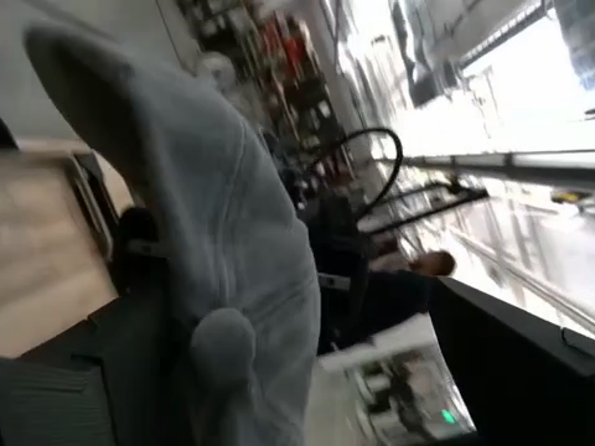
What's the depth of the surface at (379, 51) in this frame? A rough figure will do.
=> 17 feet
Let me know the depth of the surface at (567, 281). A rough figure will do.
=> 11 feet
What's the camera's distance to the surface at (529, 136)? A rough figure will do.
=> 9 feet
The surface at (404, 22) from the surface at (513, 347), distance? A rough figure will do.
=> 18 feet
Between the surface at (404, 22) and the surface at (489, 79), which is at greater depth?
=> The surface at (404, 22)
